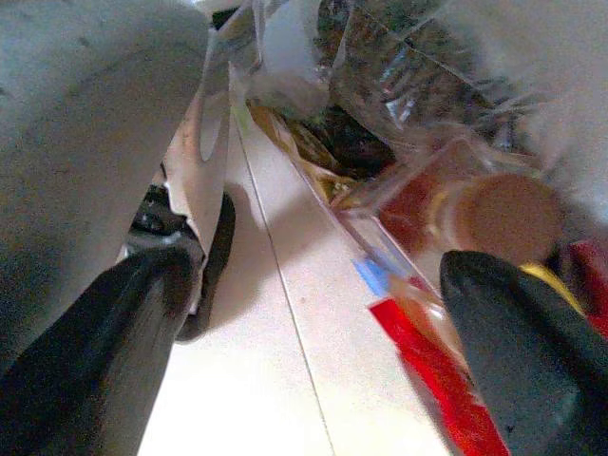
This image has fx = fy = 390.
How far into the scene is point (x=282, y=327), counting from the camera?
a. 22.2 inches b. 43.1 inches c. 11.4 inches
a
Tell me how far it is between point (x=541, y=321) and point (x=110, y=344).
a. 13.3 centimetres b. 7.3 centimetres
b
